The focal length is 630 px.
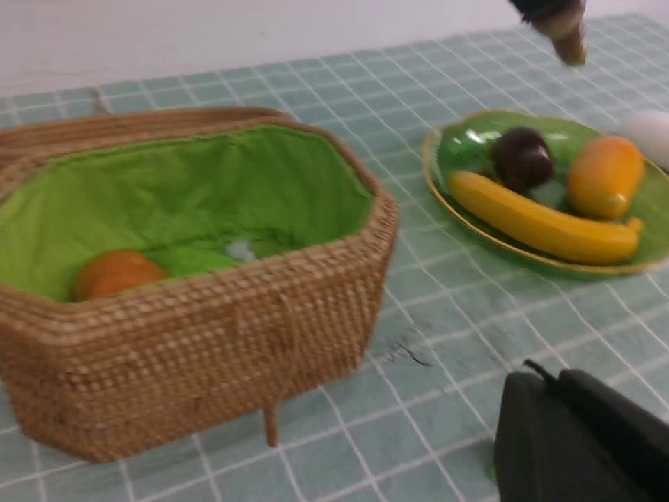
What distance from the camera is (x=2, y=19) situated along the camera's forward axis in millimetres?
629

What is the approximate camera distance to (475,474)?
16.40 inches

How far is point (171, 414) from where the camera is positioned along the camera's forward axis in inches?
15.09

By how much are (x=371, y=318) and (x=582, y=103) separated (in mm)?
532

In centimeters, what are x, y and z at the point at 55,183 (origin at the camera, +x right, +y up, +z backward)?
(-19.2, 4.7, -42.7)

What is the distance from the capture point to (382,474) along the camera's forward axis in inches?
16.26

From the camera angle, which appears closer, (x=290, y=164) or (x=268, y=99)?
(x=290, y=164)

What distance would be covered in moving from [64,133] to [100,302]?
0.938ft

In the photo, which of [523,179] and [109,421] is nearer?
[109,421]

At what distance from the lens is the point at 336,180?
438 mm

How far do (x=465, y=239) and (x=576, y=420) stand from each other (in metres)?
0.498

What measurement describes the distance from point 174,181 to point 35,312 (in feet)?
0.605

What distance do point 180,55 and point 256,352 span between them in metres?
0.488

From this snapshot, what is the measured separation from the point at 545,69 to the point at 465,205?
1.288 ft

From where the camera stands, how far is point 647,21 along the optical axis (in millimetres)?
1059

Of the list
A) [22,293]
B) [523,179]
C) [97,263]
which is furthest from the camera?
[523,179]

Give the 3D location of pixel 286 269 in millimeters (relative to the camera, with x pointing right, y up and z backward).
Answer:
(-28, -11, -363)

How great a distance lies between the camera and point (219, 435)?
1.358 ft

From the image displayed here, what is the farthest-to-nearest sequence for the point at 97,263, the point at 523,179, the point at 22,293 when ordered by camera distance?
the point at 523,179, the point at 97,263, the point at 22,293

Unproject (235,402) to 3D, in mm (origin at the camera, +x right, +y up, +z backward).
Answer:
(-65, -100, -410)

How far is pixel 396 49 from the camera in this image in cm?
88.5

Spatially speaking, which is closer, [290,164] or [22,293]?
[22,293]

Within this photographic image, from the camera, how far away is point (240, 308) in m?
0.352
